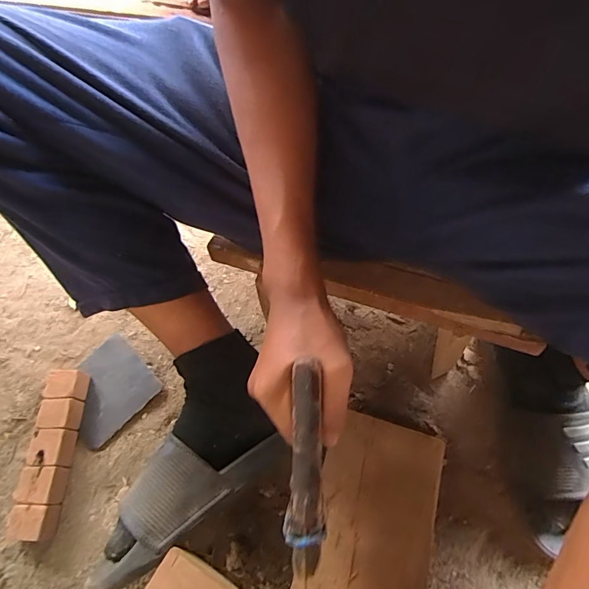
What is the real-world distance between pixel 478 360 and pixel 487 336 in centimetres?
11.6

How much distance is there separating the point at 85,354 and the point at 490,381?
1.733 ft

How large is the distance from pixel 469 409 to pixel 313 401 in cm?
28.0

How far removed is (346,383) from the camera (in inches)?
10.92

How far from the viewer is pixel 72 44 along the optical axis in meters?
0.320

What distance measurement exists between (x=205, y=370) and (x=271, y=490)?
6.05 inches

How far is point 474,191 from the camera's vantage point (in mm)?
268

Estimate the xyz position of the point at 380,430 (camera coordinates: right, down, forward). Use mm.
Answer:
(88, 140, 414)

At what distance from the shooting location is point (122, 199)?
351mm

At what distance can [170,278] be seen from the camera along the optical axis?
0.401 m

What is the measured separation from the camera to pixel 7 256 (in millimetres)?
661

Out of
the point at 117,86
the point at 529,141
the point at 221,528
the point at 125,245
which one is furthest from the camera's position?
the point at 221,528

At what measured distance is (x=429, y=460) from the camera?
0.395 metres

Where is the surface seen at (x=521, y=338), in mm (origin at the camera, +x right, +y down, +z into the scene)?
(214, 41, 378)

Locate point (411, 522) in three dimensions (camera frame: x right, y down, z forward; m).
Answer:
(0.106, 0.208, 0.368)

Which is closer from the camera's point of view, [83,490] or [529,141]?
[529,141]

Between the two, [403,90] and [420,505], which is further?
[420,505]

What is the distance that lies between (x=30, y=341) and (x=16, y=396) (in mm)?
81

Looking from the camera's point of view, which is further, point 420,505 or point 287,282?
point 420,505

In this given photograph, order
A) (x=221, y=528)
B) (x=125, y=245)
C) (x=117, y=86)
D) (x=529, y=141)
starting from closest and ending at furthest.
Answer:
(x=529, y=141) < (x=117, y=86) < (x=125, y=245) < (x=221, y=528)

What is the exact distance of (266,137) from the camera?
28.7cm

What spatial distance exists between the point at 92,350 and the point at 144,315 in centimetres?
19.1

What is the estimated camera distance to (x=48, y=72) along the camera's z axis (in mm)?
309
